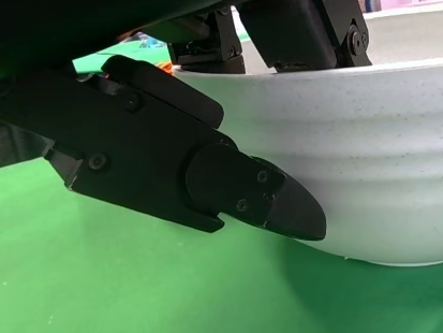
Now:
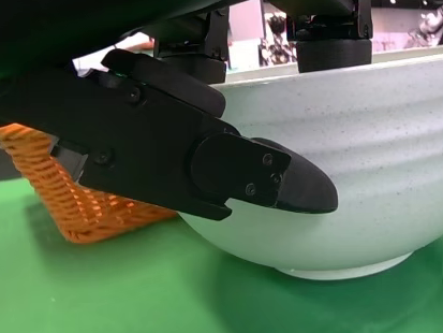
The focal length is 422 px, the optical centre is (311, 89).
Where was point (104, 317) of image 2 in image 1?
[231, 258]
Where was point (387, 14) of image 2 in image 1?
out of view
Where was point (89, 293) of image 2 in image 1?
[211, 239]
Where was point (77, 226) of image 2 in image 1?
hidden
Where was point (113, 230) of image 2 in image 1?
hidden
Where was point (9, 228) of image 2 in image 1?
hidden
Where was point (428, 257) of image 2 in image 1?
out of view
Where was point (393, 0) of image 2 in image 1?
out of view
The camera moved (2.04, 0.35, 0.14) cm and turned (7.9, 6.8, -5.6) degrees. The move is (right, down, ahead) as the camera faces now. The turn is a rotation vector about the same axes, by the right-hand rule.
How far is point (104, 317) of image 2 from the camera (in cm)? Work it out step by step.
In image 1: (231, 258)
Lens distortion: small
Corrected for the turn = (231, 258) rotated by (-7.9, -6.8, 5.6) degrees = (149, 325)
Disparity in x = 149 - 104 = 45 px
Pixels from centre = 149 - 311 = -162 px
Depth = (focal length * move right - pixels from centre * move ahead) / disparity = (422 * 2.04 - (-162) * 0.14) / 45 = (860.88 - (-22.68)) / 45 = 883.56 / 45 = 19.6 cm
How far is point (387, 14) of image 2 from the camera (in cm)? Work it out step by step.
In image 1: out of view, so can't triangulate
Estimated depth: about 580.1 cm
